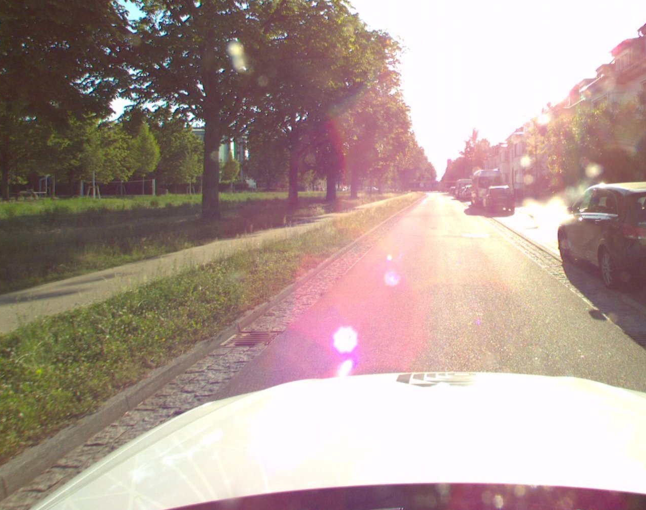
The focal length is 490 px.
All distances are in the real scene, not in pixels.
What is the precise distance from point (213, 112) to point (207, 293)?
12.5 meters

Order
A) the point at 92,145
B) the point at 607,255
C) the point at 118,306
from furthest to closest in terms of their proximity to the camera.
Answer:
the point at 92,145, the point at 607,255, the point at 118,306

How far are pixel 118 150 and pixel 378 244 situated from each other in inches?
1760

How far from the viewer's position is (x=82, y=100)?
11.6m

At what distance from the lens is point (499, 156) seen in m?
67.4

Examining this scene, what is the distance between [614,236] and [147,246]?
9581 millimetres

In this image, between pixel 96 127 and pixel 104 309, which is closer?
pixel 104 309

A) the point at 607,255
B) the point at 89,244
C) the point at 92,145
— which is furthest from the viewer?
the point at 92,145

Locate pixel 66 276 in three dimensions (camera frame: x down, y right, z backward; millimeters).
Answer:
(245, -3751, -8639)

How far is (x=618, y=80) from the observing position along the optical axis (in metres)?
22.0

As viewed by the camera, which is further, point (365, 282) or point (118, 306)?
point (365, 282)

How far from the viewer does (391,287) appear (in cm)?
737

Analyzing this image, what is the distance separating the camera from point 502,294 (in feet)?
21.8

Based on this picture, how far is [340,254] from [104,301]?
6155 millimetres

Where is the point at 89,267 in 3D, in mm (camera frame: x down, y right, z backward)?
(134, -3816, -9543)

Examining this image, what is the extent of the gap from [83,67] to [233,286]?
7.36m

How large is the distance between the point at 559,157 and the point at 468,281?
1717 cm

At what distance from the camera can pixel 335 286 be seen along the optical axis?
7.78 meters

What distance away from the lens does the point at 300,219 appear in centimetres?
2234

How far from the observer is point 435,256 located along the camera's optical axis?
10.4 meters

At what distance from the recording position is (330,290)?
7600mm

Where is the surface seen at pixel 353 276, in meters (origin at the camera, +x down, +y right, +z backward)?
(0.35, 0.59, -8.49)

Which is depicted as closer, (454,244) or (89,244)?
(89,244)
